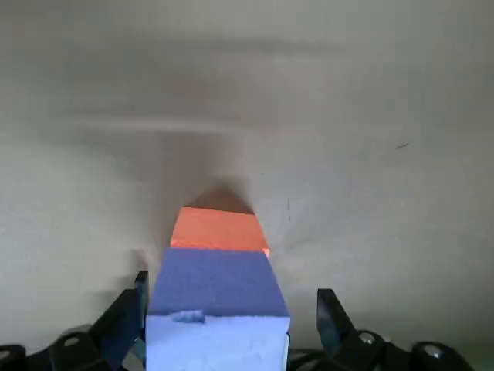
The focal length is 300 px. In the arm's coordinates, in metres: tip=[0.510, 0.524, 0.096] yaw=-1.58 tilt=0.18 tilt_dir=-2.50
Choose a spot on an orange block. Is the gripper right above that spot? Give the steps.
Orange block: pixel (201, 228)
Going straight down, the gripper lands at: (231, 291)
Error right in the image ≈ -0.016 m
Error up in the image ≈ 0.017 m
Image right, in the arm's axes = (cos(yaw), sin(yaw)) = (cos(-1.58), sin(-1.58)) = (-0.009, -1.000)
Image up, in the arm's axes = (-sin(yaw), cos(yaw)) = (1.000, -0.009)
Move = error right · image right + error up · image up = -0.016 · (-0.009, -1.000) + 0.017 · (1.000, -0.009) = (0.017, 0.016) m
Target = tip + move = (0.510, 0.524) + (0.017, 0.016) = (0.527, 0.540) m
Distance to move = √(0.017² + 0.016²) = 0.023 m
Lined up (within 0.02 m)? 0.023 ≥ 0.02, so no
